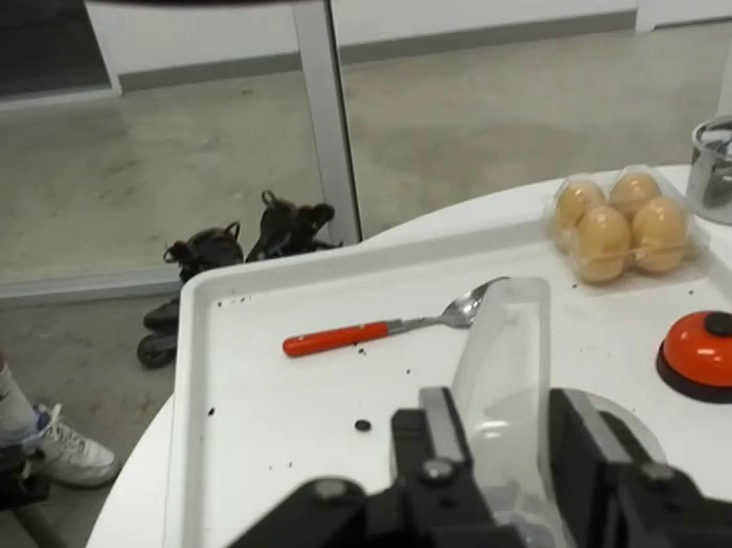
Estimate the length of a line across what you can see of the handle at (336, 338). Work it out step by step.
True size: about 8.6 cm
Endpoints: (284, 348), (389, 329)
Size in the image = sqrt((389 - 284)^2 + (348 - 329)^2) = 107 px
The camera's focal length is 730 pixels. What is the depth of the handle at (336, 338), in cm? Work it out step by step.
Distance from the camera = focal length * true size / size in the image = 730 * 8.6 / 107 = 58.7 cm
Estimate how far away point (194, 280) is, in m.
0.65
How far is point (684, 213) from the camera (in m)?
0.59
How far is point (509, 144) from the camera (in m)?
2.19
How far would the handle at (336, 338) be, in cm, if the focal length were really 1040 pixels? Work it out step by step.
Distance from the camera = focal length * true size / size in the image = 1040 * 8.6 / 107 = 83.6 cm
